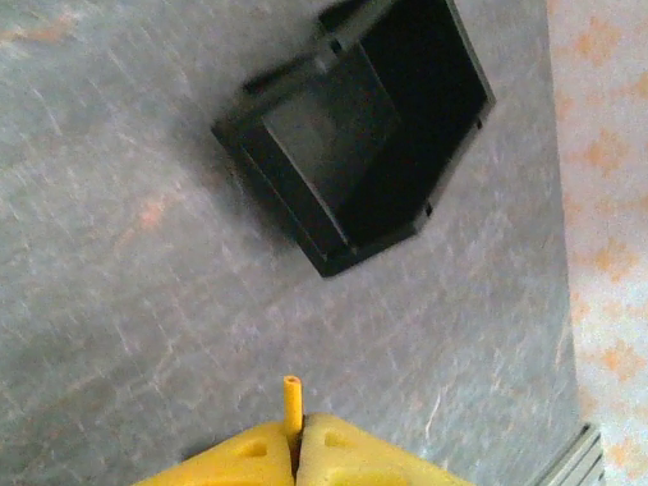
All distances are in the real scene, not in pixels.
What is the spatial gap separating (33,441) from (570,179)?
70.9 centimetres

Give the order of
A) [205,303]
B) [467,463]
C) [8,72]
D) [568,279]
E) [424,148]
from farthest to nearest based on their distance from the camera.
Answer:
[568,279], [467,463], [424,148], [205,303], [8,72]

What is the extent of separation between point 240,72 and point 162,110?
2.46 inches

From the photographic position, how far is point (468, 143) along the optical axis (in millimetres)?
349

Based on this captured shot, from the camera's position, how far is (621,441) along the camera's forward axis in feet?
2.390

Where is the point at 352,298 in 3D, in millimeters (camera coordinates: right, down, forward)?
(21, 42, 380)

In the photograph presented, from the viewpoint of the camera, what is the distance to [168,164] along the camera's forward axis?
0.277 metres

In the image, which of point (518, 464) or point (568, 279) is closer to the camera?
point (518, 464)

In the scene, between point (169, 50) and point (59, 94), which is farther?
point (169, 50)

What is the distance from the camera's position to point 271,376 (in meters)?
0.324

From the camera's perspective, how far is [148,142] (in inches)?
10.63

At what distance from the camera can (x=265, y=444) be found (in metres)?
0.079

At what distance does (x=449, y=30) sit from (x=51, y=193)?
27.1 centimetres

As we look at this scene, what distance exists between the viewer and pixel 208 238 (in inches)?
11.59

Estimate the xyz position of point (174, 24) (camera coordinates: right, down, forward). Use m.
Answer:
(-0.085, -0.123, 0.282)

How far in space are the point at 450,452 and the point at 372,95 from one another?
0.329 meters

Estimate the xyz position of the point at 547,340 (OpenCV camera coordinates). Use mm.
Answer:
(273, 120, 623)

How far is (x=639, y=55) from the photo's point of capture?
0.638 meters

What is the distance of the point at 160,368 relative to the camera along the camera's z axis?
0.887 ft

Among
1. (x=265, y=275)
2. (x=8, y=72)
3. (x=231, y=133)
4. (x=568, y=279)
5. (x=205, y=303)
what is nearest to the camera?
(x=8, y=72)

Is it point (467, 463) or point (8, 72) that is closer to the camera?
point (8, 72)

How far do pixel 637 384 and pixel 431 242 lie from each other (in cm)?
46.0

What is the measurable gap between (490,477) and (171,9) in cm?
51.5
